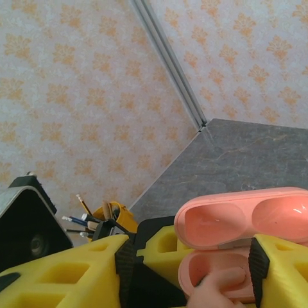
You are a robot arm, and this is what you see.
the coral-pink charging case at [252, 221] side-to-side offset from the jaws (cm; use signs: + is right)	+2.4
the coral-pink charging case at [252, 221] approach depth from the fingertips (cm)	0.9
